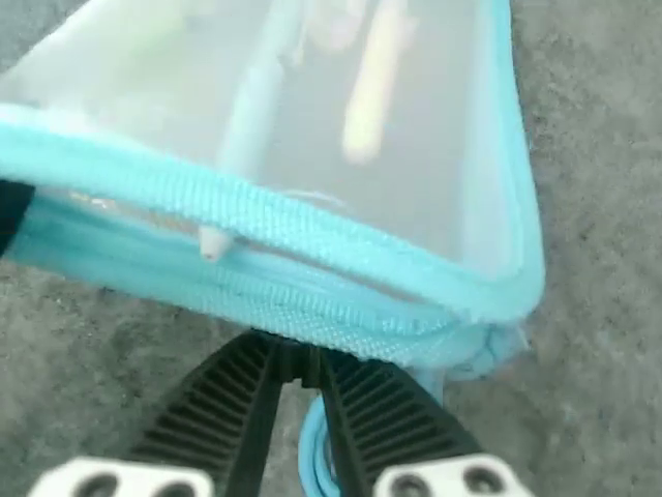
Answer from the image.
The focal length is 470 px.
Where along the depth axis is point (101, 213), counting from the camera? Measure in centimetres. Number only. 9.8
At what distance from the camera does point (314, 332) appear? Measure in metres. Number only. 0.100
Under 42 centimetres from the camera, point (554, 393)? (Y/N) Y.
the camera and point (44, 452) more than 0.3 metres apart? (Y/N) N.
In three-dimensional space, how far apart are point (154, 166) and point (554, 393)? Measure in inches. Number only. 7.1
